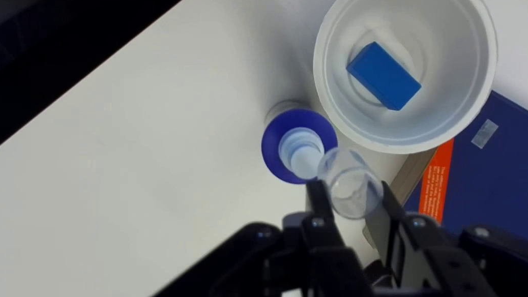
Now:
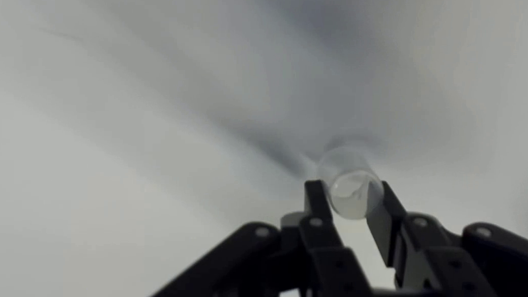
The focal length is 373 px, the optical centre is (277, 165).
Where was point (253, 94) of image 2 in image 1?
[178, 189]
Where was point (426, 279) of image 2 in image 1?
on the gripper
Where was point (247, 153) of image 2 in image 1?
[167, 216]
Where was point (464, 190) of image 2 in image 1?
hidden
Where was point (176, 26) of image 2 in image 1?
[150, 148]
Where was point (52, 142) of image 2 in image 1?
[68, 182]
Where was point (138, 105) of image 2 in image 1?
[119, 177]
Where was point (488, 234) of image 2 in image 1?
on the gripper
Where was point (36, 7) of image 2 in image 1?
[84, 120]
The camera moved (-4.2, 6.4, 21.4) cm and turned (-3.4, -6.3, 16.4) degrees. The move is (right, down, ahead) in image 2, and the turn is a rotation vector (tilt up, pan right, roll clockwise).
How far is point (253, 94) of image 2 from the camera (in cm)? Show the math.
In image 1: (178, 189)
Lens distortion: small
With the camera's turn undone = (178, 189) rotated by (3.4, 6.3, -16.4) degrees = (228, 187)
Disparity in y = 187 - 94 = 93 px
Pixels from centre = 187 - 165 = 22 px
Depth = (focal length * move down - pixels from centre * move ahead) / disparity = (373 * 6.4 - 22 * 21.4) / 93 = (2387.2 - 470.8) / 93 = 1916.4 / 93 = 20.6 cm
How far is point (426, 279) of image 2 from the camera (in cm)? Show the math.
In image 1: it moves with the camera, so can't triangulate
Estimated depth ~ 10.0 cm
